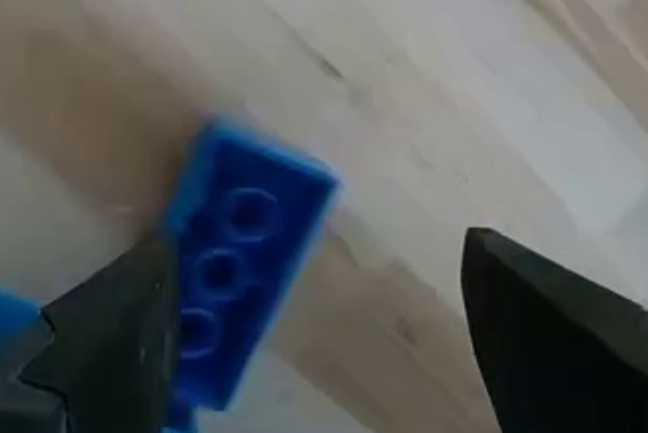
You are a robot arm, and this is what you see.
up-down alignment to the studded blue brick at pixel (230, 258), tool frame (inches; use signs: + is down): 0.8
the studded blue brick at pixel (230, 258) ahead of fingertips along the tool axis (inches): 1.5
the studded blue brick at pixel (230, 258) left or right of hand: left
